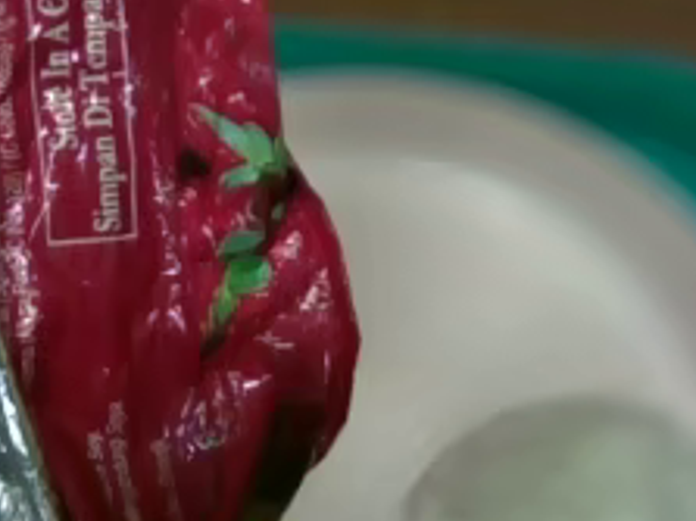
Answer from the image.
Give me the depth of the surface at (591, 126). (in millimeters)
242 mm

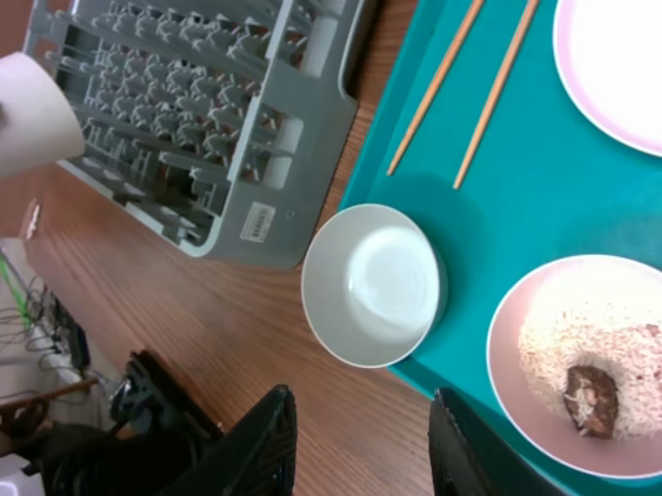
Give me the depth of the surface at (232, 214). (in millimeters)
357 mm

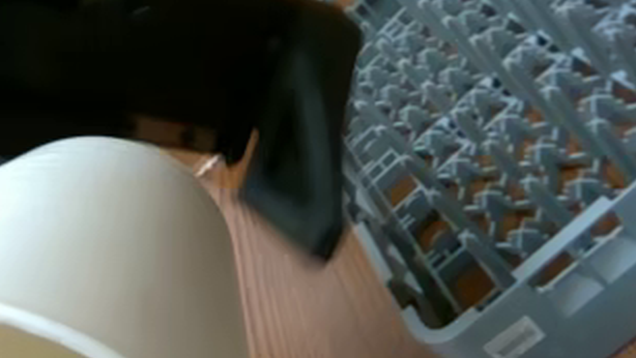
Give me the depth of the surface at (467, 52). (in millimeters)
670 mm

